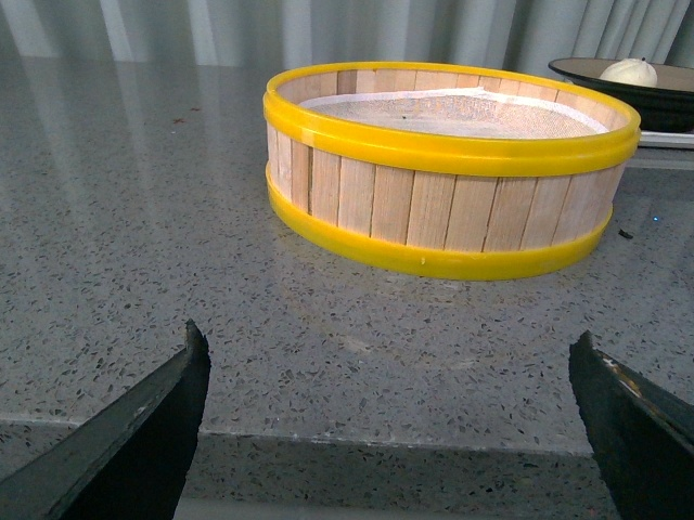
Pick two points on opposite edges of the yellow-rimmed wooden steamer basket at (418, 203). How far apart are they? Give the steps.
True size ≈ 18.3 cm
Edge pixels: (269, 151), (615, 190)
Size in the image = √((615 - 269)² + (190 - 151)²) = 348 px
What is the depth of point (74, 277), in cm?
20.0
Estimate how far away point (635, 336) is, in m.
0.18
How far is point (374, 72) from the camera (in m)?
0.35
